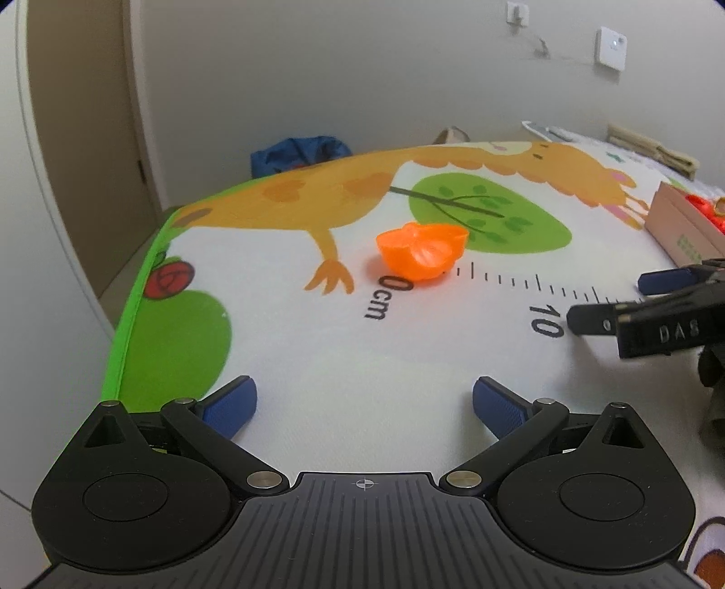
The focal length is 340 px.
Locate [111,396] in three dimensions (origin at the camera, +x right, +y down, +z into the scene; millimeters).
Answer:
(-130, 50, 134)

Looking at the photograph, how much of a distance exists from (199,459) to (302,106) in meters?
1.28

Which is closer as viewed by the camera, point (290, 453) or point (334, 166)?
point (290, 453)

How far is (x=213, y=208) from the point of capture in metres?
0.28

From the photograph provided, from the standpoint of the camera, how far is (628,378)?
15.2 cm

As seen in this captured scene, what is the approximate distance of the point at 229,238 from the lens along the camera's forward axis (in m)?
0.24

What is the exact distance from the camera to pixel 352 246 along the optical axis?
242 mm

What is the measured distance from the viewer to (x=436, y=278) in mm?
220

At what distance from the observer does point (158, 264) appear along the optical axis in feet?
0.72

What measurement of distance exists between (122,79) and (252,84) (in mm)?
572

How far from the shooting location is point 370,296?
0.21 metres

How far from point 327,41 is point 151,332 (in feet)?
3.89

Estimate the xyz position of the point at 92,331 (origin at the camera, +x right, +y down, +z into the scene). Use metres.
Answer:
(-0.472, 0.056, 0.448)

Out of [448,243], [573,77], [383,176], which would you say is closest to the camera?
[448,243]

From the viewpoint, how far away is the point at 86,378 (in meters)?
0.43

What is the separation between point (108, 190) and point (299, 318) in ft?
4.26

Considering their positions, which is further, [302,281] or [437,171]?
[437,171]

